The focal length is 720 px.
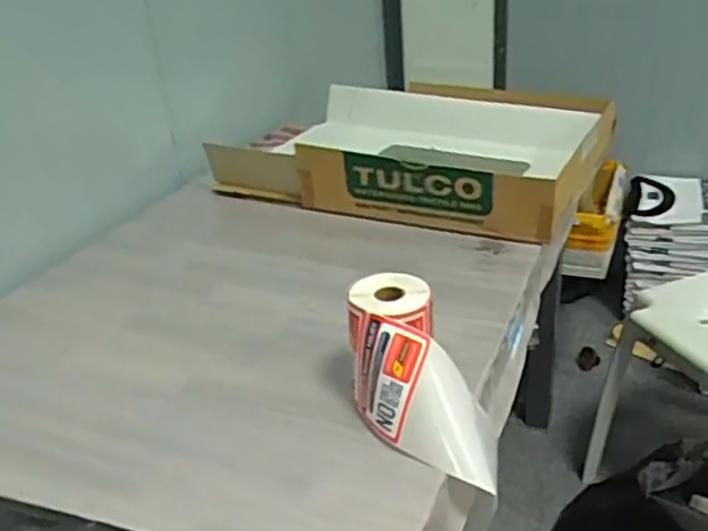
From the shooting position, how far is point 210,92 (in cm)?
146.7

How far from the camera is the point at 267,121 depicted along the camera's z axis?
5.013 ft

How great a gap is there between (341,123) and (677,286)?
2.227 ft

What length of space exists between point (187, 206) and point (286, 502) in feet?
2.067

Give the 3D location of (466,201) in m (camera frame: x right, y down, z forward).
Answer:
(0.149, -0.085, 0.947)

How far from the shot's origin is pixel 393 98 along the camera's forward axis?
4.217ft

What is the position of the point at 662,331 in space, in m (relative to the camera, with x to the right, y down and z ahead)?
(0.500, 0.108, 1.135)

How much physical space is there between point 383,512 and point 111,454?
0.826 feet

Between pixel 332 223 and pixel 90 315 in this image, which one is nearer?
pixel 90 315

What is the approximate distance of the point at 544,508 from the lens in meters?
1.357

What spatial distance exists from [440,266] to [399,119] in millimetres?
516

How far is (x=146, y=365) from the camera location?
0.764 meters

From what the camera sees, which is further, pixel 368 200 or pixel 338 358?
pixel 368 200

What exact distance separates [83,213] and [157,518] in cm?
70.2

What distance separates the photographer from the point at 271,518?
558 millimetres

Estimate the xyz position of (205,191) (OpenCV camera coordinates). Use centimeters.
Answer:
(-23.0, -11.6, 113.5)

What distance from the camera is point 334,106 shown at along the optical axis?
4.431 feet

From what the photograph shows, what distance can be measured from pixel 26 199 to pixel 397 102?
631 millimetres

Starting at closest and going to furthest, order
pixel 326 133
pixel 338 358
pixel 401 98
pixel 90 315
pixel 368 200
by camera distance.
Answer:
pixel 338 358 < pixel 90 315 < pixel 368 200 < pixel 401 98 < pixel 326 133

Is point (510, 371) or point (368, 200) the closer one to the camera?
point (510, 371)

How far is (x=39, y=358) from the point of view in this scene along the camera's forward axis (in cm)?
78.0

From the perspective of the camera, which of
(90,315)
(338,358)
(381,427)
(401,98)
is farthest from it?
(401,98)

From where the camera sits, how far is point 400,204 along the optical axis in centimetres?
99.8
